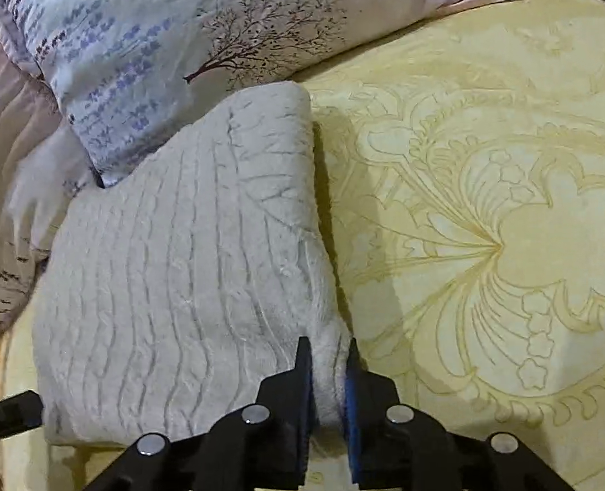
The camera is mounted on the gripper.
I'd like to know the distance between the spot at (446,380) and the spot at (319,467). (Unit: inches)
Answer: 2.4 in
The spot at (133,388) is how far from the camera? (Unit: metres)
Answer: 0.133 m
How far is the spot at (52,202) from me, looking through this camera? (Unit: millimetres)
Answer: 302 mm
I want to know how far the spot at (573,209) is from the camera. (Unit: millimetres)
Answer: 116 mm
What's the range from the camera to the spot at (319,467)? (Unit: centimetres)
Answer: 11.5 cm
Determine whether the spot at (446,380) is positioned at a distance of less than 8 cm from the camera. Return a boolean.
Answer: false
